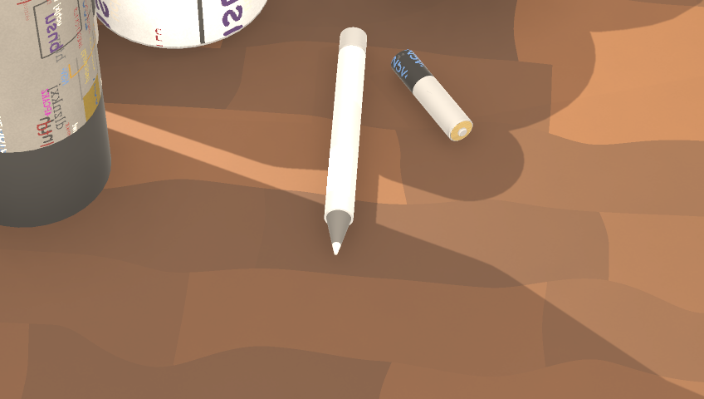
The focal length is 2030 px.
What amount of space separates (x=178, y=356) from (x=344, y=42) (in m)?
0.157

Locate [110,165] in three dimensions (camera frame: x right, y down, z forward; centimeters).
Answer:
(-9.0, -1.3, 75.7)

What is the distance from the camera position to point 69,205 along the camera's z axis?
739 millimetres

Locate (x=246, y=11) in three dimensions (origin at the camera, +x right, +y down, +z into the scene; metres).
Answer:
(-0.042, -0.074, 0.800)

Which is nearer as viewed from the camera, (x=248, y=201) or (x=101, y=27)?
(x=248, y=201)

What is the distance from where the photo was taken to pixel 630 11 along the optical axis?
817mm

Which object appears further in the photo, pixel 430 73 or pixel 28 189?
pixel 430 73

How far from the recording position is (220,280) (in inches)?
28.49

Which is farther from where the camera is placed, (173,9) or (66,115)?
(173,9)

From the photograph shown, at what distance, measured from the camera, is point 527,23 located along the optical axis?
2.665 ft

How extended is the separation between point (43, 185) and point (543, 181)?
0.603 ft

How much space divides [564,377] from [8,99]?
0.212 metres

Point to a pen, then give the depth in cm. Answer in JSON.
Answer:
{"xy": [345, 135], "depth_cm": 75.7}

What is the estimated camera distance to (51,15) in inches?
26.49

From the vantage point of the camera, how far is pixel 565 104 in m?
0.782

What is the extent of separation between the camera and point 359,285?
72.2cm

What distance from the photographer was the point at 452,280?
0.724 meters
